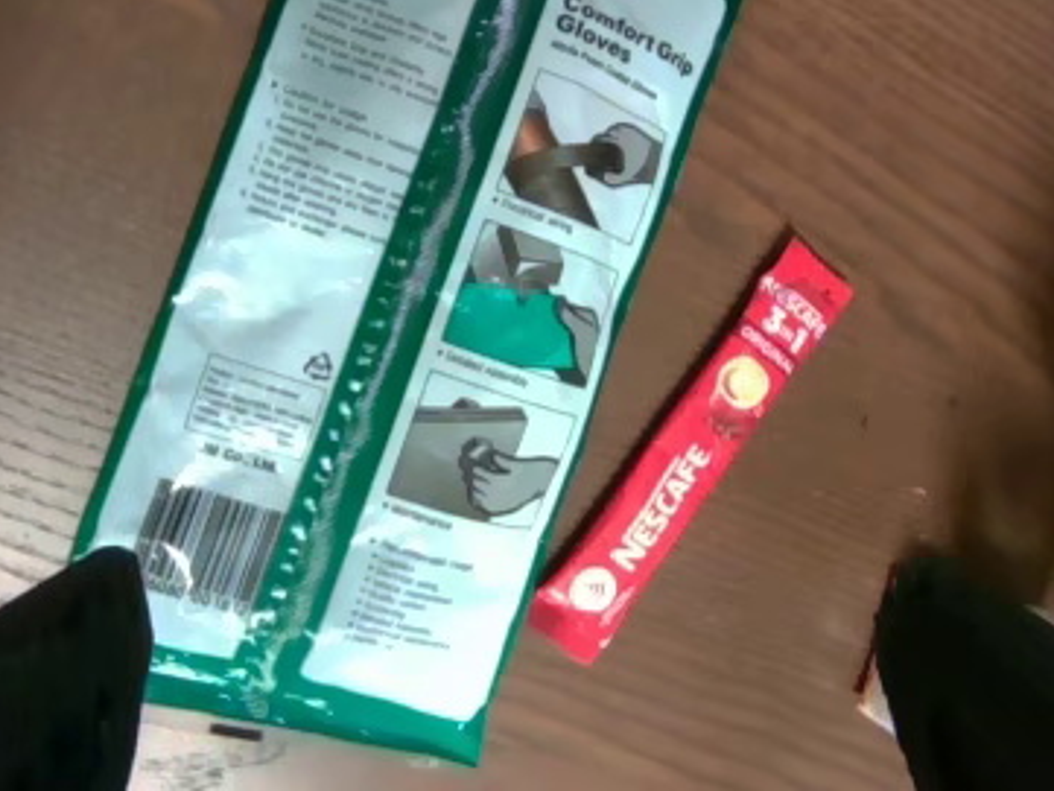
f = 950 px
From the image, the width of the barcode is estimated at 1.4 in.
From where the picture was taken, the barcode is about 10.5 in away.
